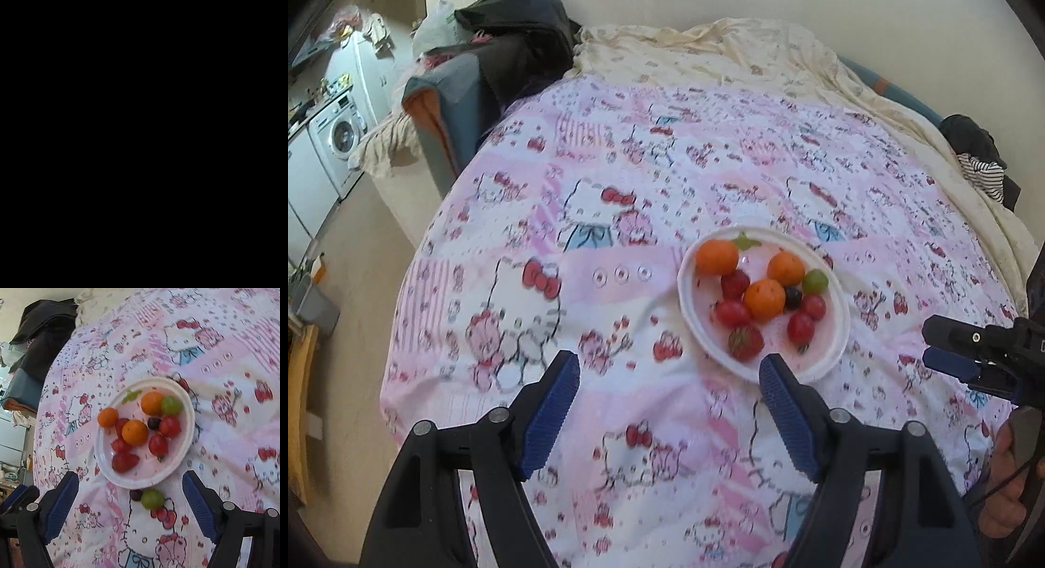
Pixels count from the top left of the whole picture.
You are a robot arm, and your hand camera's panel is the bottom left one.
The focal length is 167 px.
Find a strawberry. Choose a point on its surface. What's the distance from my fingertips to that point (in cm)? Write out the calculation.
Where the fingertips would meet: pixel (131, 475), depth ≈ 12.9 cm
Strawberry: pixel (124, 462), depth ≈ 26.8 cm
Forward = object depth − fingertip depth = 26.8 − 12.9 = 13.9 cm
Right of the fingertips ≈ -1.1 cm
Down from the fingertips ≈ 1.7 cm
Distance = √(forward² + right² + down²) = √(13.9² + (-1.1)² + 1.7²) = 14.0 cm
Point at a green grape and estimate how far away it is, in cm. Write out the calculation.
Location: (171, 404)
Edges: (160, 405), (182, 405)
Size in pixels = 182 − 160 = 22 px
Physical size ≈ 3.4 cm
Depth = focal length × physical size / size in pixels = 167 × 3.4 / 22 = 25.8 cm
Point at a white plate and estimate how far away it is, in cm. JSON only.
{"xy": [187, 439], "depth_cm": 22.0}
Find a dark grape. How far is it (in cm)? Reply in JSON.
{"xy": [135, 495], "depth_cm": 23.8}
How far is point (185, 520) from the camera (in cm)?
18.6
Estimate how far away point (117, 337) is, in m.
0.456
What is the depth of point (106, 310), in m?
0.701
